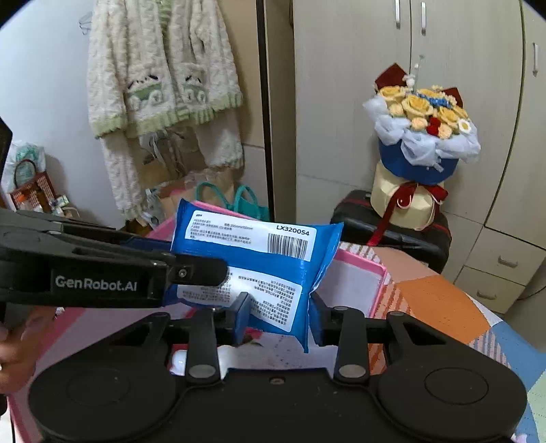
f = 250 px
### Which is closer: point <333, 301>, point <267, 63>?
point <333, 301>

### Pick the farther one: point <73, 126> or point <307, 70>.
point <73, 126>

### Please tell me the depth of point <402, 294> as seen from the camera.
30.1 centimetres

